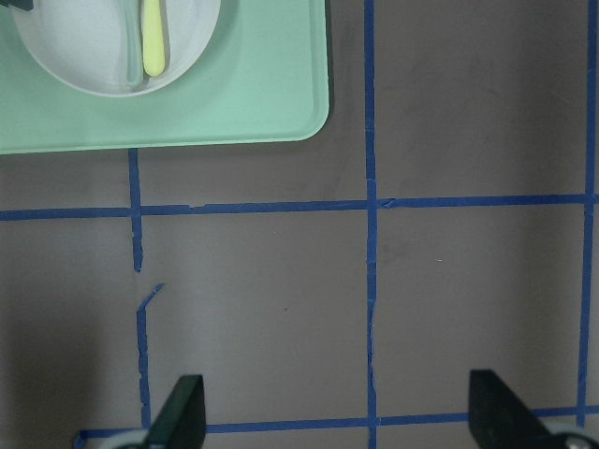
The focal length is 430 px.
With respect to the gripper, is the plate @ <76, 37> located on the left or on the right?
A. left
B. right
A. left
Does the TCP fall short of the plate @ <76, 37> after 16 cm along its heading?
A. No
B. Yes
B. Yes
